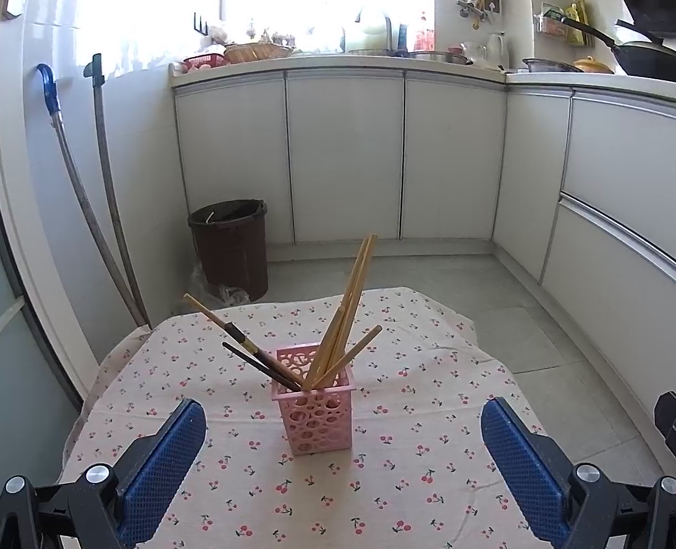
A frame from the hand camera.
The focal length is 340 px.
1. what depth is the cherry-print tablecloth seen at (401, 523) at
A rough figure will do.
26 cm
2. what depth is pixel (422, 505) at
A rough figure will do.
27 cm
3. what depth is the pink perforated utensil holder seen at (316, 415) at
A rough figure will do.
31 cm
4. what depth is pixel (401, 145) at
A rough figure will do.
114 cm
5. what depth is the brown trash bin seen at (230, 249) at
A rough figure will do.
98 cm
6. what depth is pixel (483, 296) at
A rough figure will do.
110 cm
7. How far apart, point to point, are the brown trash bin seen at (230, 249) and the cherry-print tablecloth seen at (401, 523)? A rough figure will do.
88 cm
